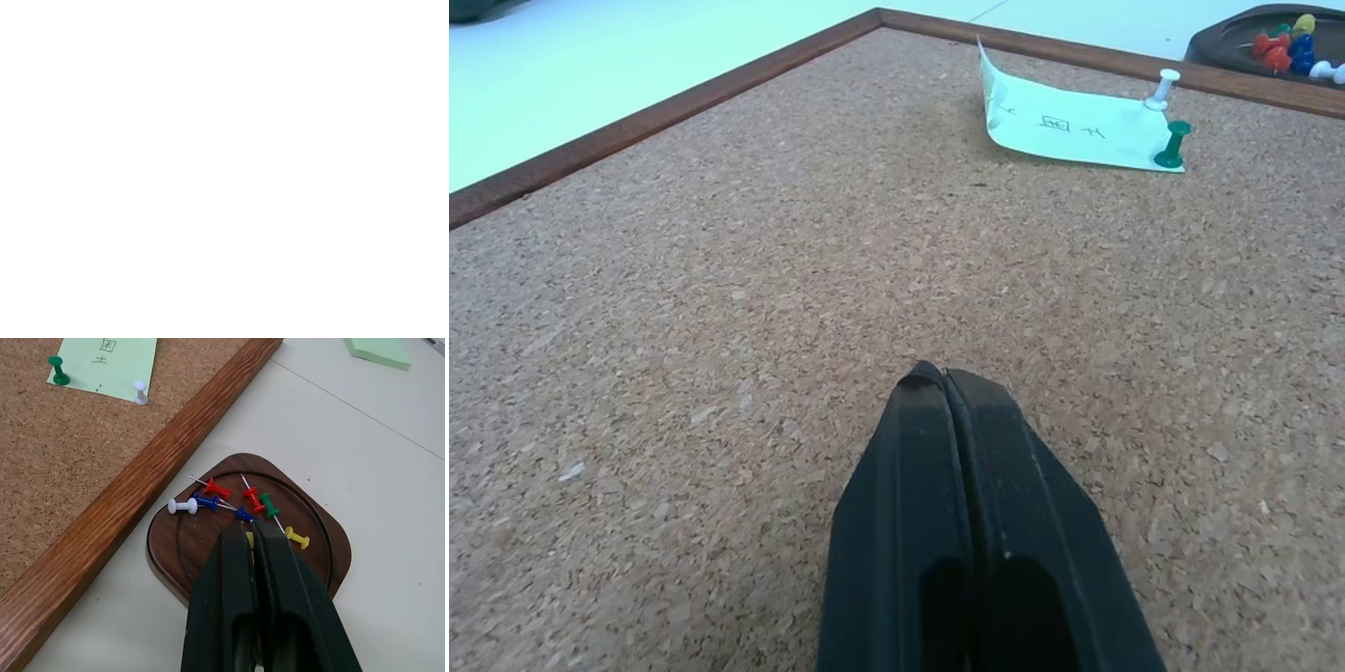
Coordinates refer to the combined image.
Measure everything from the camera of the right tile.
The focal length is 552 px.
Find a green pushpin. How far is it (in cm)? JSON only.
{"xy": [1172, 146], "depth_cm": 16.4}
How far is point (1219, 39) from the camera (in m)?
0.240
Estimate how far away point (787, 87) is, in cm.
22.6
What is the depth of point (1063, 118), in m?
0.193
